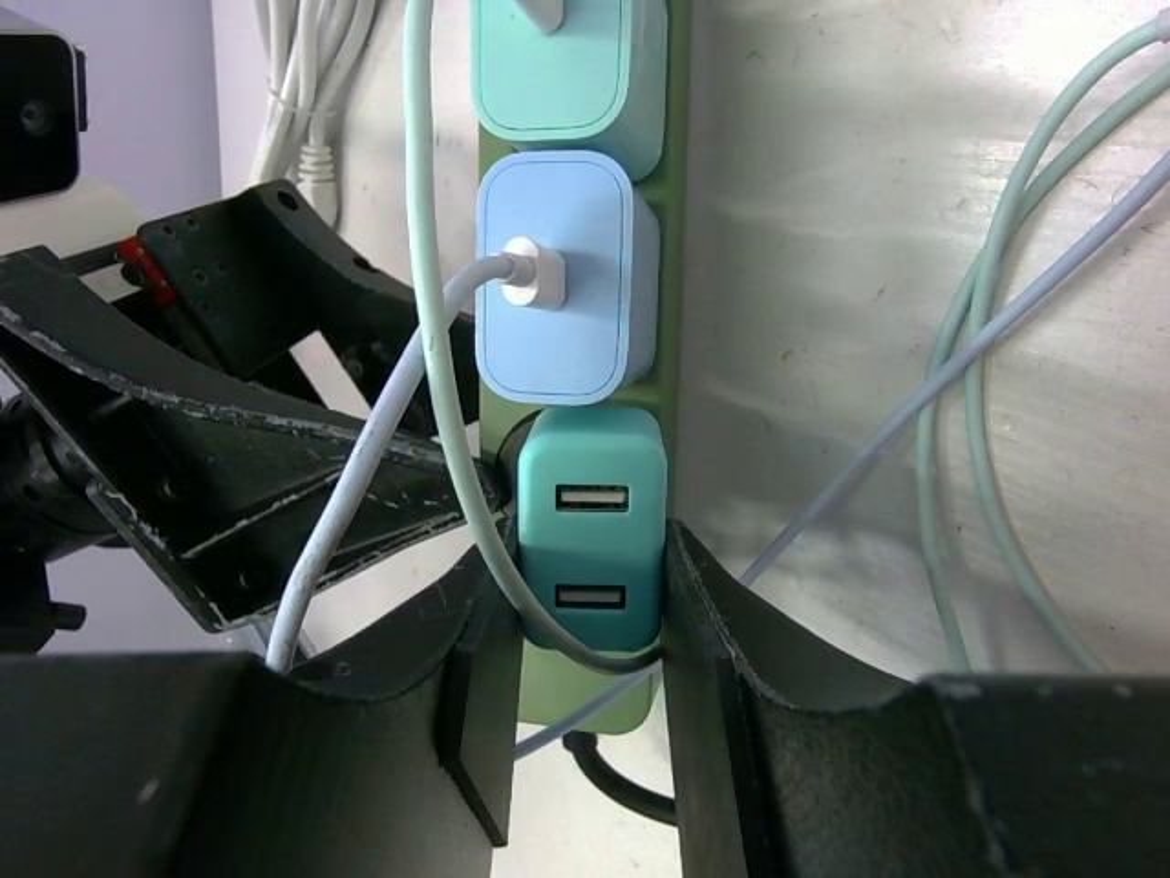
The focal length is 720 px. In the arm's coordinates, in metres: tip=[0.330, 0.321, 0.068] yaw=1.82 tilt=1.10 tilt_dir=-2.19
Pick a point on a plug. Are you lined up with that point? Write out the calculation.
Plug: at (585, 531)
Going straight down, the gripper lands at: (768, 503)
Gap right in the image ≈ 0.015 m (measured parallel to the ground, though from here the point appears left of the landing spot)
Gap up in the image ≈ 0.006 m (measured parallel to the ground, though from here the point appears below the landing spot)
Image right, in the arm's axes = (cos(yaw), sin(yaw)) = (cos(1.82), sin(1.82)) = (-0.247, 0.969)
Image up, in the arm's axes = (-sin(yaw), cos(yaw)) = (-0.969, -0.247)
Move = gap right * image right + gap up * image up = 0.015 * (-0.247, 0.969) + 0.006 * (-0.969, -0.247) = (-0.010, 0.013) m
New position = tip + move = (0.330, 0.321) + (-0.010, 0.013) = (0.320, 0.334) m
Length of the move = sqrt((-0.010)^2 + 0.013^2) = 0.016 m
Lined up (within 0.02 m)? 0.016 < 0.02, so yes
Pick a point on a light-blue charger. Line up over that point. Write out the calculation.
Light-blue charger: at (595, 348)
Going straight down, the gripper lands at: (768, 503)
Gap right in the image ≈ 0.014 m (measured parallel to the ground, though from here the point appears left of the landing spot)
Gap up in the image ≈ 0.039 m
Image right, in the arm's axes = (cos(yaw), sin(yaw)) = (cos(1.82), sin(1.82)) = (-0.247, 0.969)
Image up, in the arm's axes = (-sin(yaw), cos(yaw)) = (-0.969, -0.247)
Move = gap right * image right + gap up * image up = 0.014 * (-0.247, 0.969) + 0.039 * (-0.969, -0.247) = (-0.041, 0.004) m
New position = tip + move = (0.330, 0.321) + (-0.041, 0.004) = (0.289, 0.325) m
Length of the move = sqrt((-0.041)^2 + 0.004^2) = 0.041 m
Lined up before moving (within 0.02 m)? 0.041 >= 0.02, so no
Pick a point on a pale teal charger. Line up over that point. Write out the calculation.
Pale teal charger: at (549, 57)
Going straight down, the gripper lands at: (768, 503)
Gap right in the image ≈ 0.008 m (measured parallel to the ground, though from here the point appears left of the landing spot)
Gap up in the image ≈ 0.088 m
Image right, in the arm's axes = (cos(yaw), sin(yaw)) = (cos(1.82), sin(1.82)) = (-0.247, 0.969)
Image up, in the arm's axes = (-sin(yaw), cos(yaw)) = (-0.969, -0.247)
Move = gap right * image right + gap up * image up = 0.008 * (-0.247, 0.969) + 0.088 * (-0.969, -0.247) = (-0.087, -0.014) m
New position = tip + move = (0.330, 0.321) + (-0.087, -0.014) = (0.243, 0.307) m
Length of the move = sqrt((-0.087)^2 + (-0.014)^2) = 0.088 m
Lined up before moving (within 0.02 m)? 0.088 >= 0.02, so no
